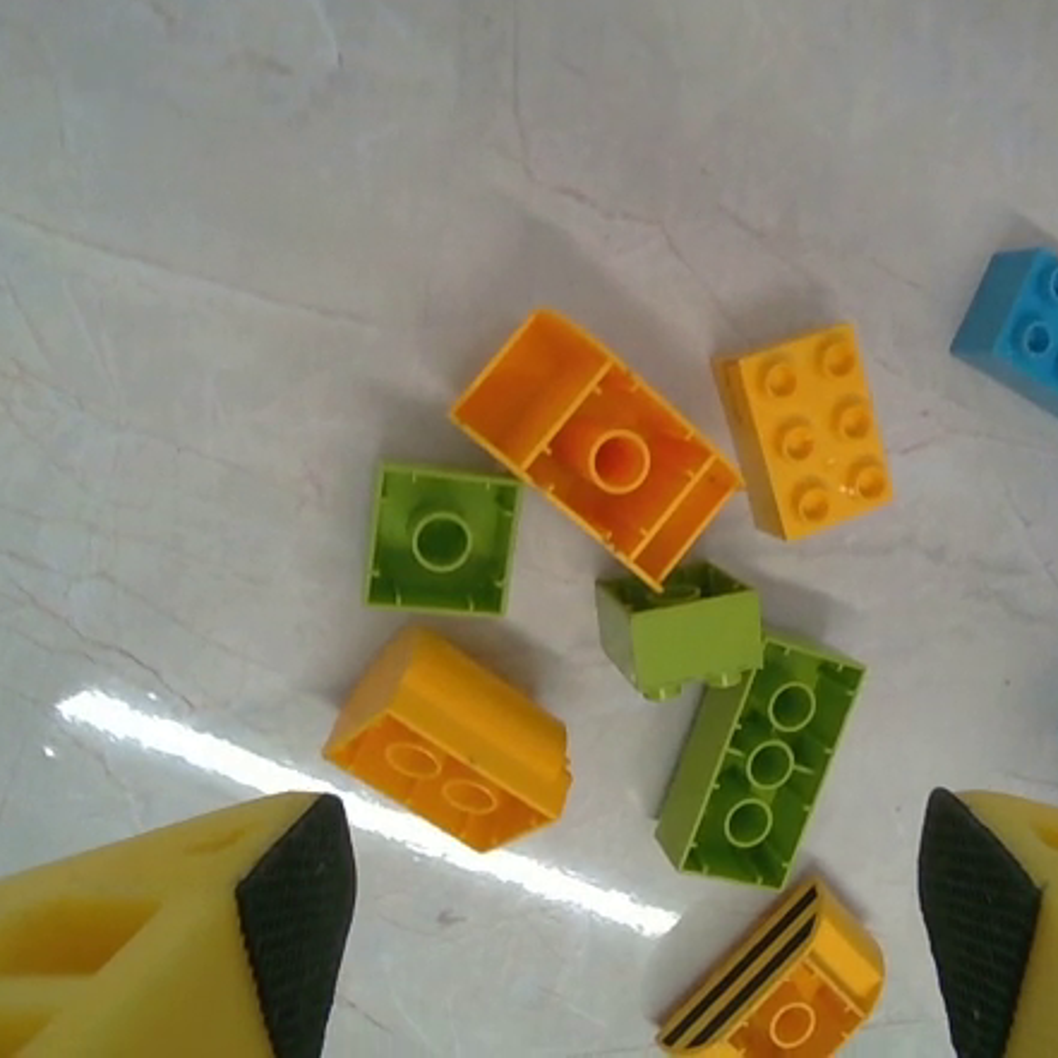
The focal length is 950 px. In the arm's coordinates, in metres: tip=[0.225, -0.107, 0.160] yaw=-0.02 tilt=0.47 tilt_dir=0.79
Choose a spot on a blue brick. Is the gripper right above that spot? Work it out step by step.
Blue brick: pixel (1044, 327)
Where the gripper would land: (447, 582)
Gap right in the picture ≈ 0.154 m
Gap up in the picture ≈ 0.057 m
Picture right, in the arm's axes = (cos(yaw), sin(yaw)) = (cos(-0.02), sin(-0.02)) = (1.000, -0.020)
Picture up, in the arm's axes = (-sin(yaw), cos(yaw)) = (0.020, 1.000)
Move = gap right × picture right + gap up × picture up = 0.154 × (1.000, -0.020) + 0.057 × (0.020, 1.000) = (0.155, 0.054) m
Goal = tip + move = (0.225, -0.107) + (0.155, 0.054) = (0.380, -0.053) m
Length of the move = √(0.155² + 0.054²) = 0.164 m
Lined up (within 0.02 m)? 0.164 ≥ 0.02, so no
